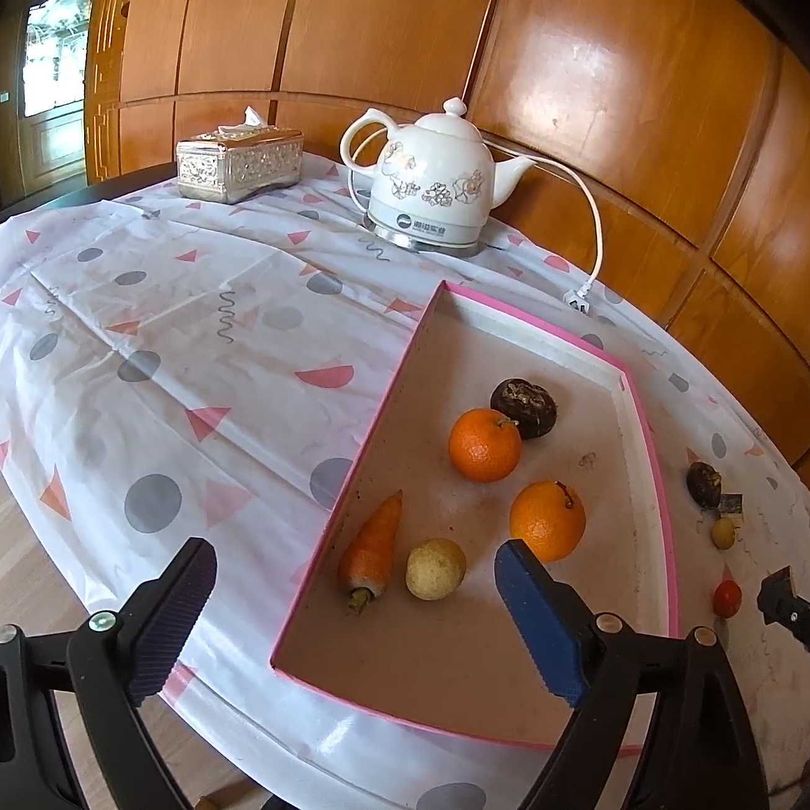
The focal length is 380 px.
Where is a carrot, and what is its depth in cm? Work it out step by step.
Location: (362, 572)
Endpoints: (350, 542), (392, 555)
Span in the image = √((392 − 350)² + (555 − 542)²) = 44 px
Real span ≈ 1.8 cm
Distance = focal length × real span / span in the image = 380 × 1.8 / 44 = 15.5 cm
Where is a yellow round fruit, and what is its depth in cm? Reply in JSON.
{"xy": [435, 566], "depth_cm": 14.7}
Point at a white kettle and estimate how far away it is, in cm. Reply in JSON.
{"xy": [438, 184], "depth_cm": 35.0}
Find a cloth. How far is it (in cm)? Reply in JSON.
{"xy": [138, 341], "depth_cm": 23.7}
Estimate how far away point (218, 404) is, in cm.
21.2
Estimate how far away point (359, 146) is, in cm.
46.5
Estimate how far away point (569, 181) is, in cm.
37.7
